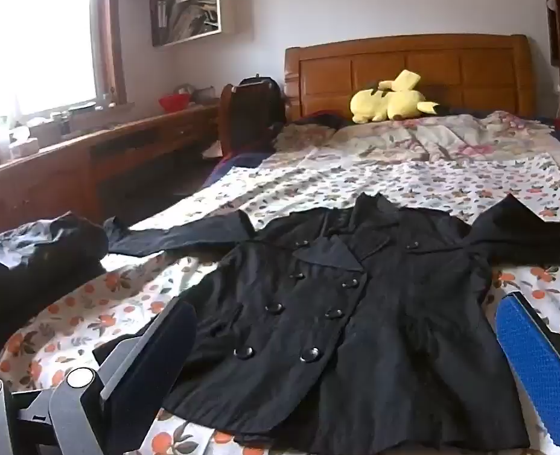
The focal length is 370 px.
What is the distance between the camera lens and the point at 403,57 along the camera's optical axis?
1.91 meters

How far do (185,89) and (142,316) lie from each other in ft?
7.48

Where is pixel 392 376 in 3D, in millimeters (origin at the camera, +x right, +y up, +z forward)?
(109, -155, 346)

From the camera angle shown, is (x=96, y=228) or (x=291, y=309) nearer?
(x=291, y=309)

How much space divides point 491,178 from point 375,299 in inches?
26.60

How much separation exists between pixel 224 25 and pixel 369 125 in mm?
1177

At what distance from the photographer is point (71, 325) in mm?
555

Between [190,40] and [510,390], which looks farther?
[190,40]

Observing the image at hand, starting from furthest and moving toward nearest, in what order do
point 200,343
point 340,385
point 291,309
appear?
point 291,309 > point 200,343 > point 340,385

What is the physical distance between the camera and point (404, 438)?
261 millimetres

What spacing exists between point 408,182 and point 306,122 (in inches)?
43.70

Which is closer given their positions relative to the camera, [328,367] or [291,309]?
[328,367]

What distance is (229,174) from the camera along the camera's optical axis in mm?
1483

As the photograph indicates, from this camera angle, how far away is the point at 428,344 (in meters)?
0.39

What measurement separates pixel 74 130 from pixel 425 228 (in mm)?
1812

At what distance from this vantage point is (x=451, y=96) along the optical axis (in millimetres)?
1839

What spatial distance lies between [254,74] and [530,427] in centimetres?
247.1

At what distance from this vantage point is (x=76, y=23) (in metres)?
1.77

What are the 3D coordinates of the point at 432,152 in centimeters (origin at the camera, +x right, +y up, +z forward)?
(60.2, 29.3, 136.0)

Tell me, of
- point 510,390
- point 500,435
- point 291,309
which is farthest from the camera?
point 291,309

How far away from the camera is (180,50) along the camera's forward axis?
2.48 metres

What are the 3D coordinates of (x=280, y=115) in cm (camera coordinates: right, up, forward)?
(-0.5, 67.6, 219.1)

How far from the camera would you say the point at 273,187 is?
1180 millimetres
